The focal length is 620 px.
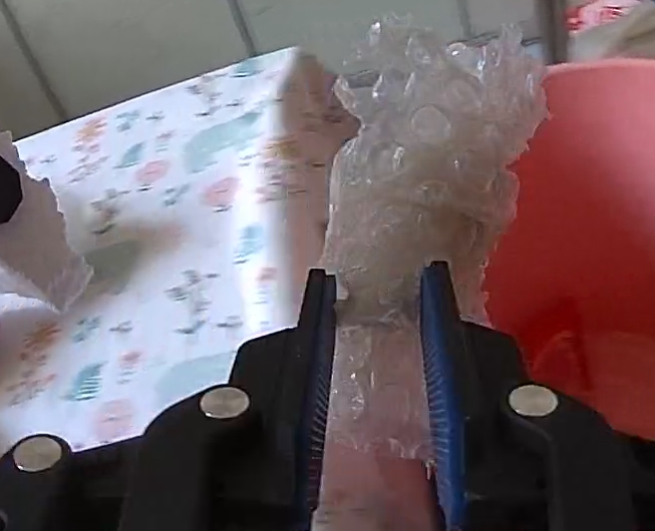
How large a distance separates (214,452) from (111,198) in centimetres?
31.6

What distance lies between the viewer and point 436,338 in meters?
0.10

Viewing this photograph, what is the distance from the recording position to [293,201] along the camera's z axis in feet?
1.02

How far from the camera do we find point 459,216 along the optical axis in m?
0.13

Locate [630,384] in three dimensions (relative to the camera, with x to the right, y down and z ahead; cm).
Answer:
(20.7, 9.2, 39.1)

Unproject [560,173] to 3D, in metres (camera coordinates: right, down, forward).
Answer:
(0.136, -0.050, 0.341)

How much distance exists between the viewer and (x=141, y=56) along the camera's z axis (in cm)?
104.7

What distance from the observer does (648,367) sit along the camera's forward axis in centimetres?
39.1

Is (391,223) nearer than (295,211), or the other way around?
(391,223)

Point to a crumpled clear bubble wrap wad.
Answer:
[434,137]

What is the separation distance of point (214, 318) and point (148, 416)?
5.6 centimetres

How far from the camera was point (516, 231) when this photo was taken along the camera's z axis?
0.36 meters

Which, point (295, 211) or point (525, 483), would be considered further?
point (295, 211)

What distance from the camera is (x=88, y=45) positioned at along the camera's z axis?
1013mm

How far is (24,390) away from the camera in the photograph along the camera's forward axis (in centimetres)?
28.4

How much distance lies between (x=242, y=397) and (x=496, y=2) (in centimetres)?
115.1

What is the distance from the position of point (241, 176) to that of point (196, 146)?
56 mm

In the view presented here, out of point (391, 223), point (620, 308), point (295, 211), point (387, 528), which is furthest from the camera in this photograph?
point (620, 308)
